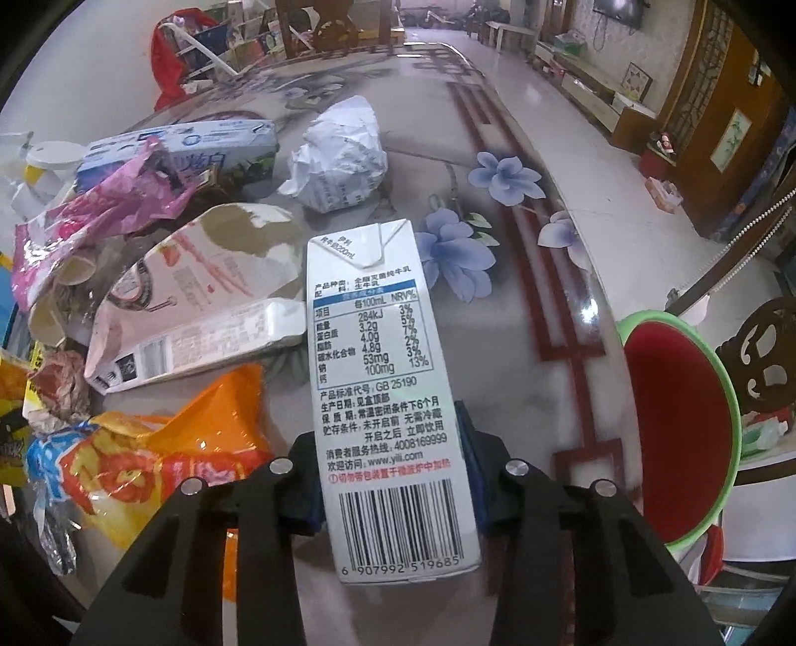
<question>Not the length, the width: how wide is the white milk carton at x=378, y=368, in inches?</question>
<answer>I'd put it at 1.4 inches.</answer>
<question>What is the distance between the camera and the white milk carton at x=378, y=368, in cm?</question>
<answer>It's roughly 7.9 centimetres from the lens.</answer>
